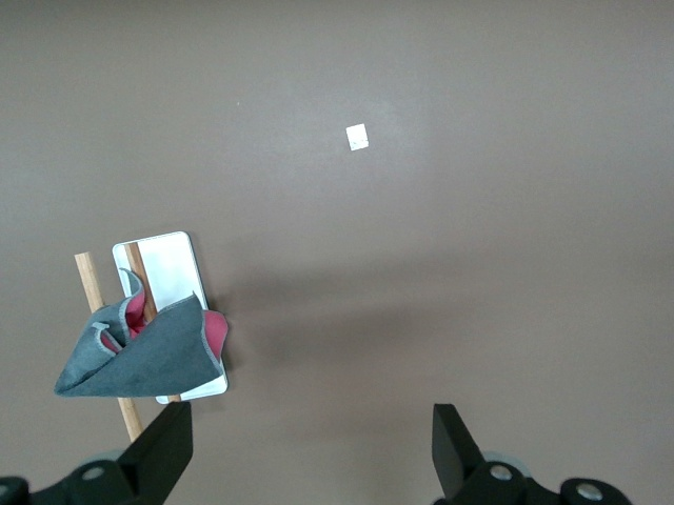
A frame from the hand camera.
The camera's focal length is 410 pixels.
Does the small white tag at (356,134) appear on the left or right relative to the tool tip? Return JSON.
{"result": "right"}
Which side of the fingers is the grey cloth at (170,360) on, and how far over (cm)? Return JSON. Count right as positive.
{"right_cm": -17.1}
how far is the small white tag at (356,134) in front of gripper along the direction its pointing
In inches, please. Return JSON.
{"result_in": 15.6}
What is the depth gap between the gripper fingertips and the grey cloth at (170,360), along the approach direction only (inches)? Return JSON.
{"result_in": 10.3}
